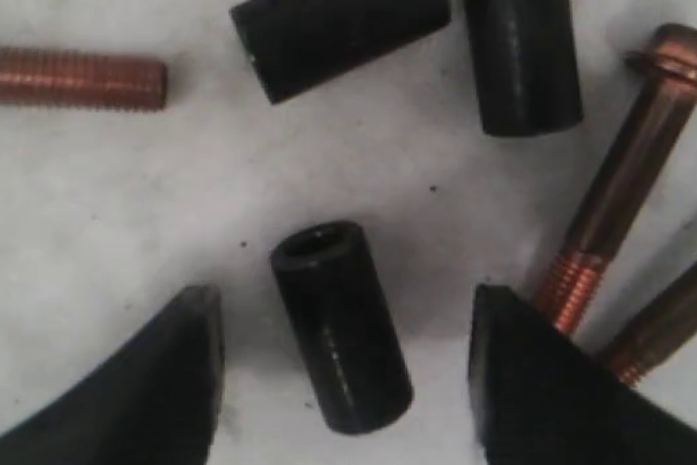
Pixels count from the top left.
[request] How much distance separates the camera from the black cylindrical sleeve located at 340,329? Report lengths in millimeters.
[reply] 115 mm
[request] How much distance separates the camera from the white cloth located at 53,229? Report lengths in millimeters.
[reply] 118 mm
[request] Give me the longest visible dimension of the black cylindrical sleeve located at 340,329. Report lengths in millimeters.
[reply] 38 mm
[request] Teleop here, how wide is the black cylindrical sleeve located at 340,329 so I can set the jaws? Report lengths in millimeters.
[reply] 18 mm
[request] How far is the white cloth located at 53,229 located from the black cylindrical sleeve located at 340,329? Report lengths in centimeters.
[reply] 5.5 cm
